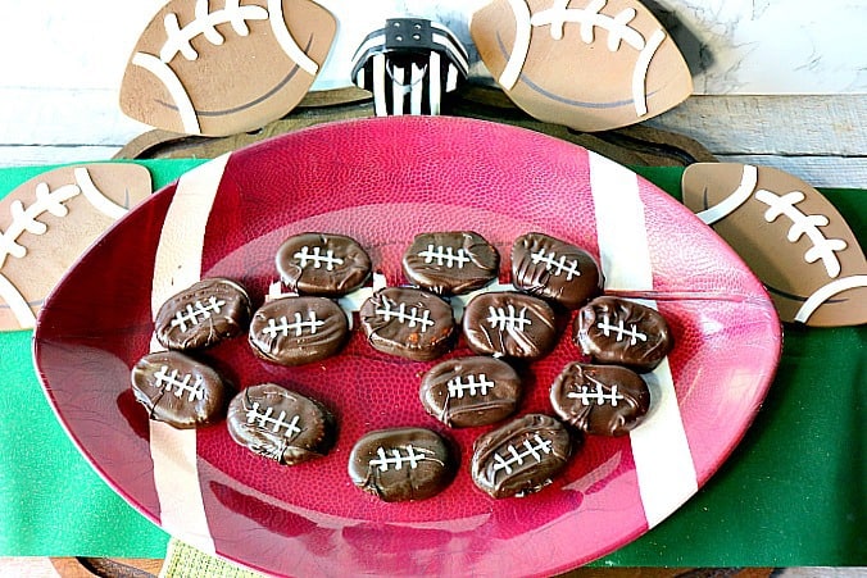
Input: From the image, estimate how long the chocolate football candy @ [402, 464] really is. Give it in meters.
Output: 0.048 metres
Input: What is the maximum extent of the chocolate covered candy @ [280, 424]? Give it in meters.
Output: 0.051 metres
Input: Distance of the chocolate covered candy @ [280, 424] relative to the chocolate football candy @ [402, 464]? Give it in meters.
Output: 0.059 metres
